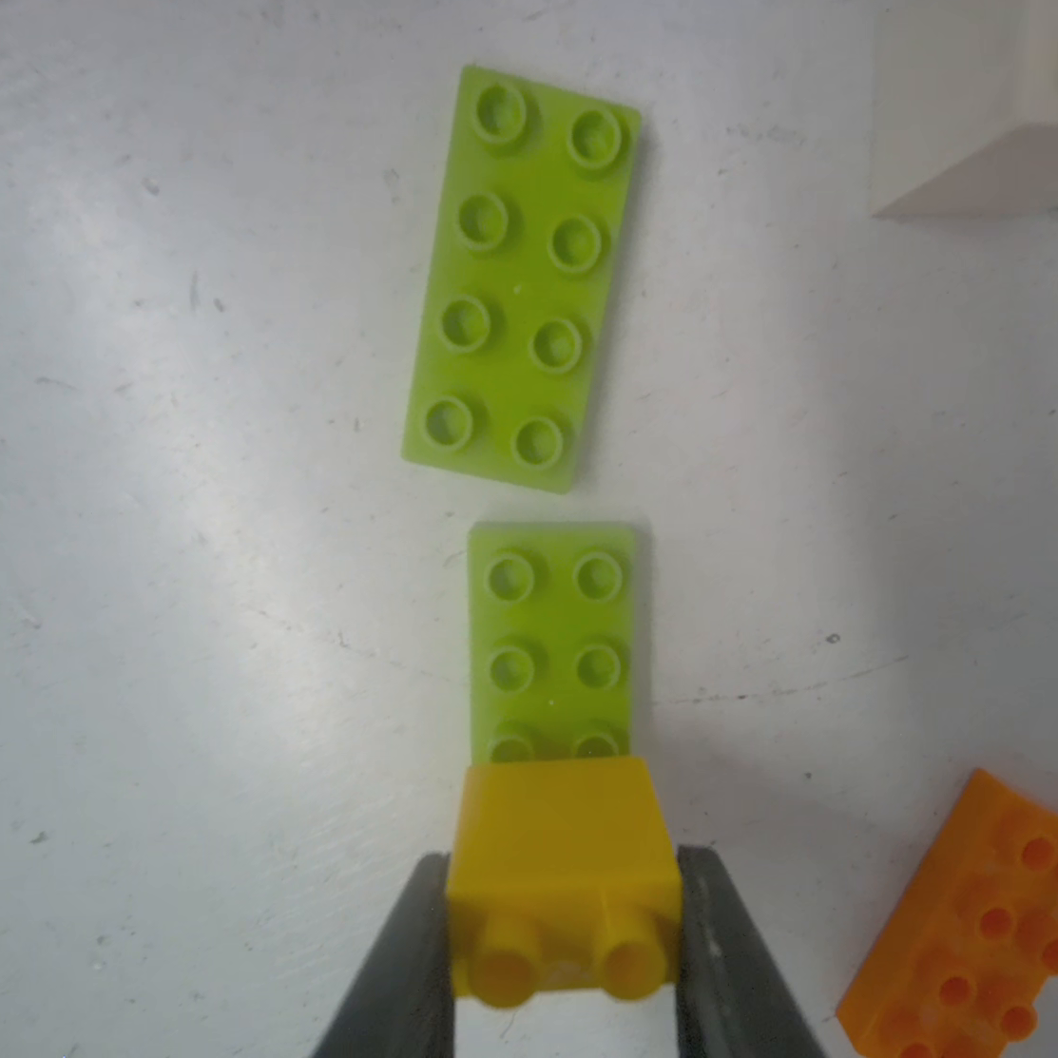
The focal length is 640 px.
Suppose someone mistakenly exchanged the positions of the yellow brick located at (567, 894) and the orange brick located at (1010, 877). Would the yellow brick located at (567, 894) end up on the left or right of the orange brick located at (1010, 877) from this camera's view?
(a) right
(b) left
=> a
If the yellow brick located at (567, 894) is tapped gently on its right side as the camera sees it, so it shifts a bit, are the orange brick located at (1010, 877) and the yellow brick located at (567, 894) closer together or further apart afterwards?
(a) further apart
(b) closer together
=> a
